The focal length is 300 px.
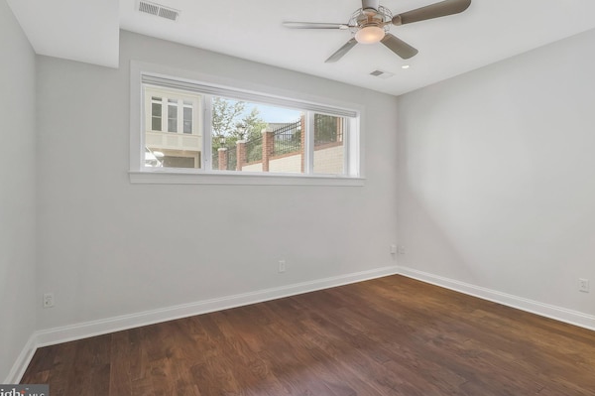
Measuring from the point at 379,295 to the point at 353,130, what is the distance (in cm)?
218

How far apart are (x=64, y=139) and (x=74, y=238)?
813 mm

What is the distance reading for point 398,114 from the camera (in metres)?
4.45

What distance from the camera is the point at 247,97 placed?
3.27 metres

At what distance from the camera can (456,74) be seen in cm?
364

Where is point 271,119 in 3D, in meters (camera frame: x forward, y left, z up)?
(3.52, 0.31, 0.94)

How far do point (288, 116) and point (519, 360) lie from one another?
3163 millimetres

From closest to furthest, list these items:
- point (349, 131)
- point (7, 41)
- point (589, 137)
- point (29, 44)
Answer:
point (7, 41)
point (29, 44)
point (589, 137)
point (349, 131)

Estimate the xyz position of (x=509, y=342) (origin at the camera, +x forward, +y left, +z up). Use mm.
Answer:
(2401, -1713, -1170)

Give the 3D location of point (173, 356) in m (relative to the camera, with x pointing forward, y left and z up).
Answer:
(2.18, 0.91, -1.16)

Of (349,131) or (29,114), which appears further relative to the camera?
(349,131)

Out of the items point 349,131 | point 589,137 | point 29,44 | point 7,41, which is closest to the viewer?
point 7,41

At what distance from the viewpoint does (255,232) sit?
3242 mm

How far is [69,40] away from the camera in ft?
6.93

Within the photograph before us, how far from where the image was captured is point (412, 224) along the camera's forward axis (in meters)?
4.25

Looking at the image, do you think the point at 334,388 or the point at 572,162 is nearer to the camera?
the point at 334,388

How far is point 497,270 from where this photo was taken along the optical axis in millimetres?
3326

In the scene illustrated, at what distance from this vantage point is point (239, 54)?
3.04m

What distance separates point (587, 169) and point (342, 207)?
2.41 m

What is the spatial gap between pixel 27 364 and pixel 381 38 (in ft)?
10.9

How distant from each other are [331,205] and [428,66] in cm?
198

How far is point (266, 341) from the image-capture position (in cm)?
241
